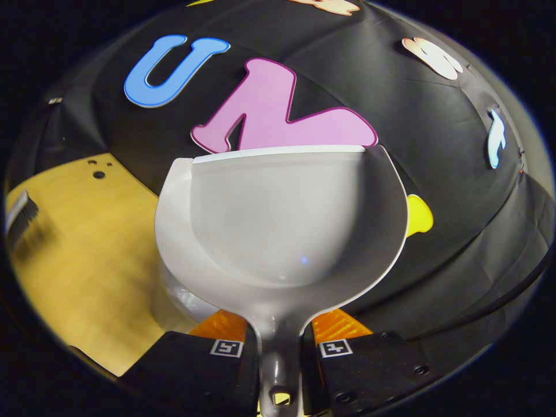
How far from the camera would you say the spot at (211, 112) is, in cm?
Looks like 36.3 centimetres.
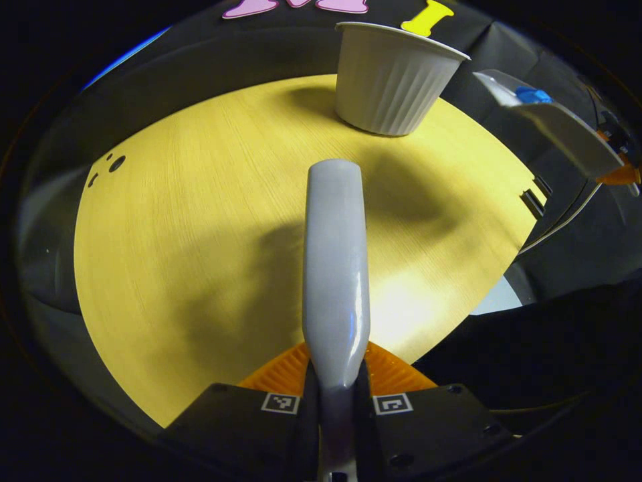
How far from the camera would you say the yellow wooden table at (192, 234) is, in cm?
Looks like 24.1 centimetres.
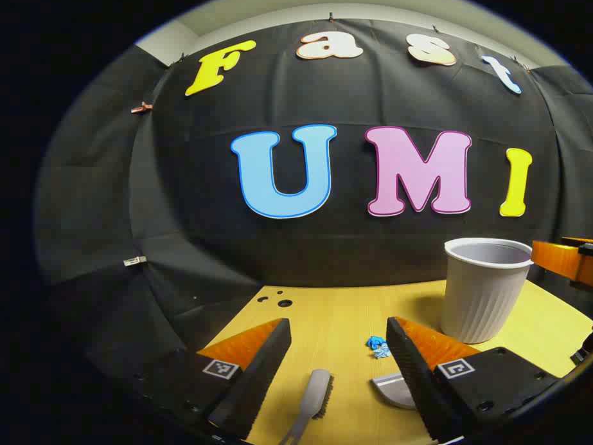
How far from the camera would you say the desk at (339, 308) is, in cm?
Looks like 61.8 centimetres.
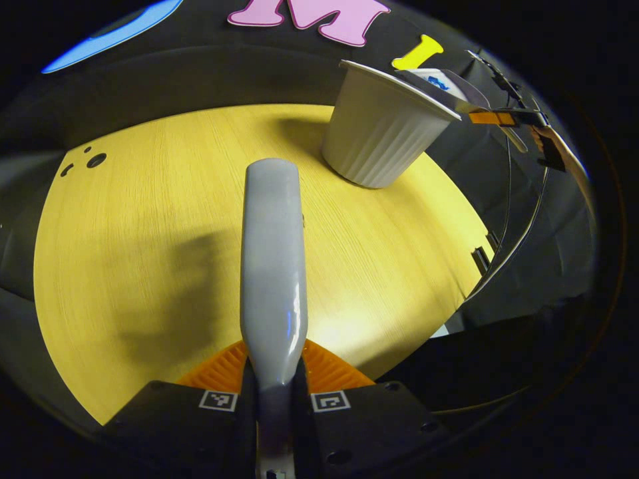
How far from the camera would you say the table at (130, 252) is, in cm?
Looks like 21.0 centimetres.
